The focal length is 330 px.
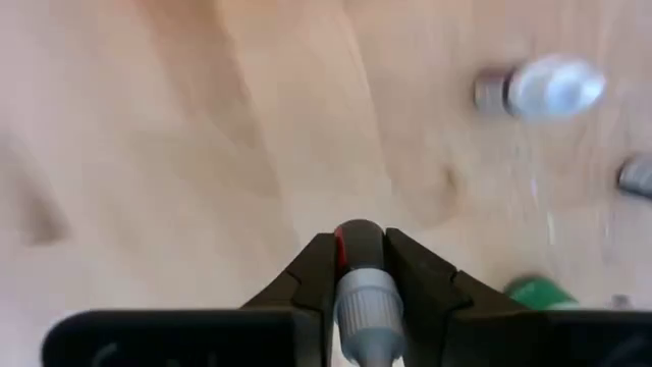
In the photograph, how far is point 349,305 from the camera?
7.3cm

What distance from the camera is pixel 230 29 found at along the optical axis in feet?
0.403

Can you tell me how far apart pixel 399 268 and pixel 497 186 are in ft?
0.307

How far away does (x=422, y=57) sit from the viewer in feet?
0.433

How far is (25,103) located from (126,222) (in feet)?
0.189

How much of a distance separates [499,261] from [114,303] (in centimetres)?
18.7

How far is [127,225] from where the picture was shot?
0.142 metres

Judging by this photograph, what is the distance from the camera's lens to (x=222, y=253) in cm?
15.0

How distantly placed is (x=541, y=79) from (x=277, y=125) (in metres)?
0.095

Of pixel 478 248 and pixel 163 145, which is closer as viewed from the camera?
pixel 163 145

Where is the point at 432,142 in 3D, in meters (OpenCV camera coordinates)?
(0.046, -0.018, 0.143)

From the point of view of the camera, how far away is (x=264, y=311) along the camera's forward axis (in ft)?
0.113

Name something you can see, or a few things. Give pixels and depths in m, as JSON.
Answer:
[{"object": "tiny food coloring bottle", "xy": [359, 291], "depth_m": 0.074}]

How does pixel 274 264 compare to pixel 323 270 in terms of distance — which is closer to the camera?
pixel 323 270

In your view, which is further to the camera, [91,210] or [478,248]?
[478,248]

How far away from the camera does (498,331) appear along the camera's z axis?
45 millimetres

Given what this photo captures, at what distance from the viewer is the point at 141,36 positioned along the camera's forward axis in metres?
0.121

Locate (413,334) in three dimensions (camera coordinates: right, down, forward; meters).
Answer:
(0.020, 0.034, 0.075)
